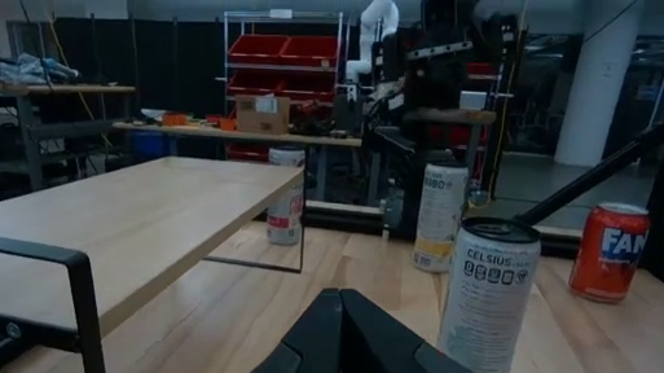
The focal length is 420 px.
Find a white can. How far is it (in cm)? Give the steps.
Position in the image: (444, 181)
Edge pixels: (432, 270), (448, 163)
Size in the image = √((448 - 432)² + (270 - 163)²) = 108 px
Actual size ≈ 15.6 cm
Depth = focal length · actual size / size in the image = 420 · 15.6 / 108 = 60.7 cm
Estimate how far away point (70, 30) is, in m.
3.667
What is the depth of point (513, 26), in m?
0.513
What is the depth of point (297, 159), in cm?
60.7
